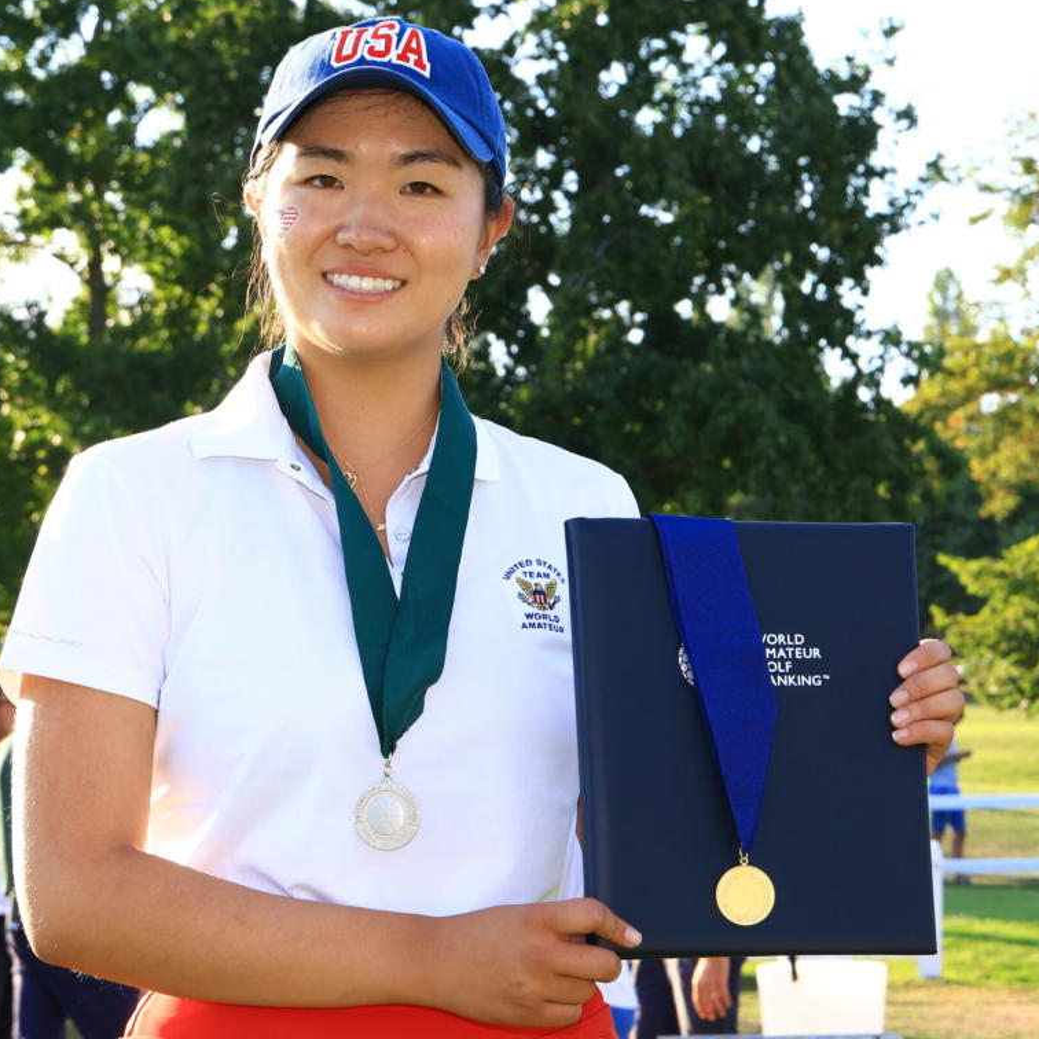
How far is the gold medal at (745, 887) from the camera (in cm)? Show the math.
Edges: (743, 857), (743, 926)
Actual size ≈ 7.7 cm
Size in pixels = 926 - 857 = 69 px
Focal length ≈ 1980 px
Depth = focal length * actual size / size in pixels = 1980 * 7.7 / 69 = 221.0 cm
